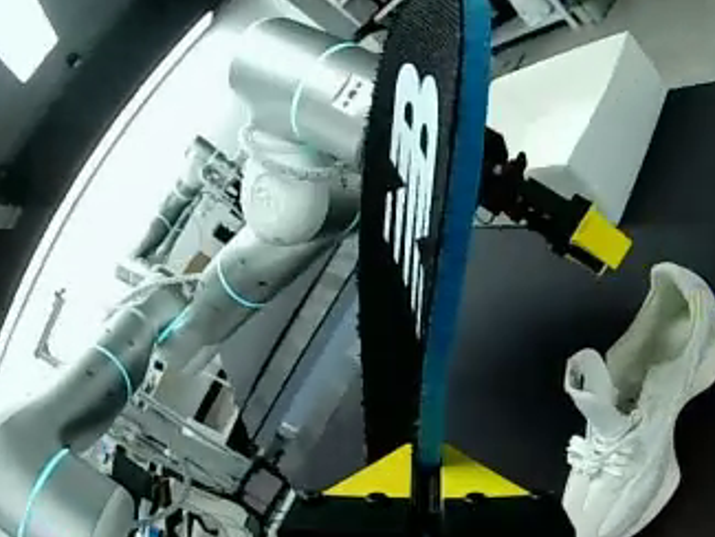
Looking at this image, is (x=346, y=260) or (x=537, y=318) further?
(x=346, y=260)

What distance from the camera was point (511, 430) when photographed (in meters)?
0.554

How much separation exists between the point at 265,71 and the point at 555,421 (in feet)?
1.635

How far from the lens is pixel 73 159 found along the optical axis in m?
4.047

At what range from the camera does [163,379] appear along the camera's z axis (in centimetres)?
421.3

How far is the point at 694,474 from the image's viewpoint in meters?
0.319

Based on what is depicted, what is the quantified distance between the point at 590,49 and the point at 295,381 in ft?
3.522

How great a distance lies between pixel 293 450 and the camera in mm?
1040

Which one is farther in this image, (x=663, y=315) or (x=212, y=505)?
(x=212, y=505)

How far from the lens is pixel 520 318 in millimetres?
665

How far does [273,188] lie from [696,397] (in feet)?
1.526

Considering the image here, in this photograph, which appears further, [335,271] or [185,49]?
[185,49]

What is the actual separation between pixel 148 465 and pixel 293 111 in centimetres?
239.0

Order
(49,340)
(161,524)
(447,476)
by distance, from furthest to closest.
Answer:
(49,340)
(161,524)
(447,476)

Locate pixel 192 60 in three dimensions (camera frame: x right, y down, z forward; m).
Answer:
(-1.839, -2.203, 4.407)

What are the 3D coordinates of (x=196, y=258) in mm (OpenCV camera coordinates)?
(-1585, -100, 4362)

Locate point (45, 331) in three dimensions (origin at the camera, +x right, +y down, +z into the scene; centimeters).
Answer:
(-145.0, 27.0, 175.8)

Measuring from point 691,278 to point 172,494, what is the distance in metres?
2.503

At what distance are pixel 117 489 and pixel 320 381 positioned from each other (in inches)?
30.39

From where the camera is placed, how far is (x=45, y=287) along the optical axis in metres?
4.089

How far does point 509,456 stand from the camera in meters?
0.530

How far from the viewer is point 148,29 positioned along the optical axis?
4.101 meters

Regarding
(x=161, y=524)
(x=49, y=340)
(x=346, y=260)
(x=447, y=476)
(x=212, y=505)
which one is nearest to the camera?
(x=447, y=476)
